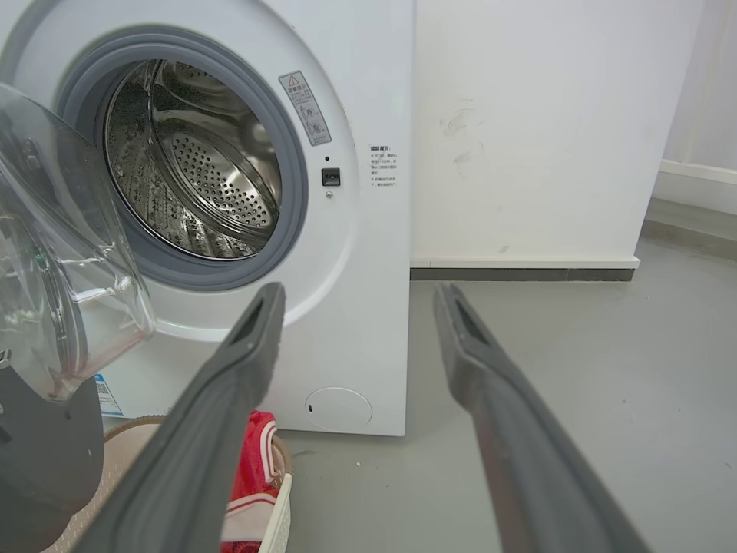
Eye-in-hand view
From where this photo was taken, how far away is pixel x=163, y=324?
I'd estimate 574 mm.

Distance between pixel x=485, y=243 and pixel x=540, y=309 please
229 mm

Pixel x=162, y=215 further away than pixel x=485, y=243? Return a boolean.
false

